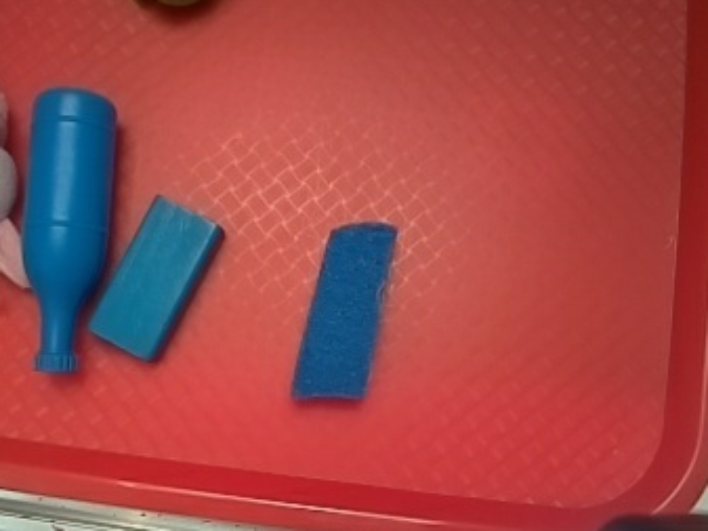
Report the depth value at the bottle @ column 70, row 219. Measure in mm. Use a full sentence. The bottle @ column 70, row 219 appears at a camera distance of 266 millimetres.
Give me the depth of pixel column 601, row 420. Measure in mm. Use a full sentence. The depth of pixel column 601, row 420 is 286 millimetres.
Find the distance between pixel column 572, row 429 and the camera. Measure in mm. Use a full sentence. The z-distance from the camera to pixel column 572, row 429 is 285 millimetres.
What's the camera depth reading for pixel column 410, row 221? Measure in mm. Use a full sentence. The distance from the camera to pixel column 410, row 221 is 297 millimetres.
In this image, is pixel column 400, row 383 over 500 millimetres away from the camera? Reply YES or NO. NO
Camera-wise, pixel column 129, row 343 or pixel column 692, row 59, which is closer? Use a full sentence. Between pixel column 129, row 343 and pixel column 692, row 59, the lens is nearest to pixel column 129, row 343.
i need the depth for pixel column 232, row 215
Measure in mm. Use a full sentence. In camera coordinates, pixel column 232, row 215 has a depth of 292 millimetres.
